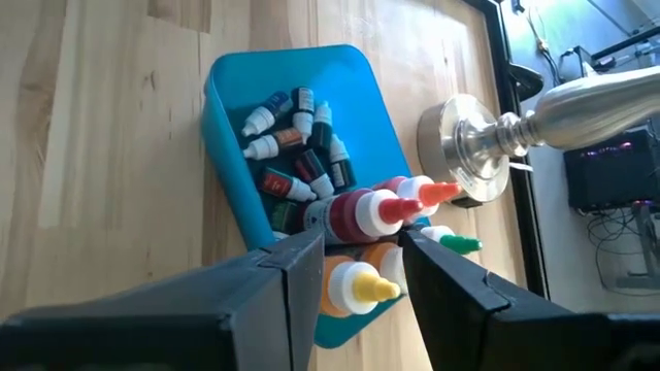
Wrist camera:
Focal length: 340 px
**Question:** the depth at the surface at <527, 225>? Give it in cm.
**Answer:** 44.5 centimeters

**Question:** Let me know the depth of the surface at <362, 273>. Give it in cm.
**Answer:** 17.8 centimeters

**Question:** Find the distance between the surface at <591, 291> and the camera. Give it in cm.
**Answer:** 226.9 centimeters

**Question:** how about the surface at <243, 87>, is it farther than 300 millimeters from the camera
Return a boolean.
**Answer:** False

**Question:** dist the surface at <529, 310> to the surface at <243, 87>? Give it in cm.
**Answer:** 22.4 centimeters

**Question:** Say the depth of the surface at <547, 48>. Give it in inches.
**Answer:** 104.0 inches

